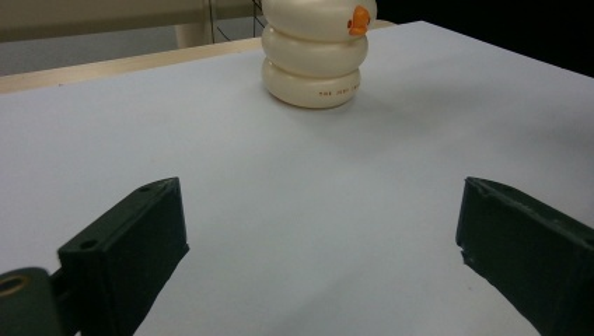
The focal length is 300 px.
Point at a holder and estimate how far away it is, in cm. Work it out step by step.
Position in the image: (314, 56)
Edge pixels: (265, 54), (366, 54)
Size in pixels = 366 - 265 = 101 px
Real size ≈ 9.3 cm
Distance from the camera = focal length · real size / size in pixels = 300 · 9.3 / 101 = 27.6 cm
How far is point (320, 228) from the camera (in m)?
0.193
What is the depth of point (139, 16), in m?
1.410
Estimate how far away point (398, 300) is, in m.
0.161
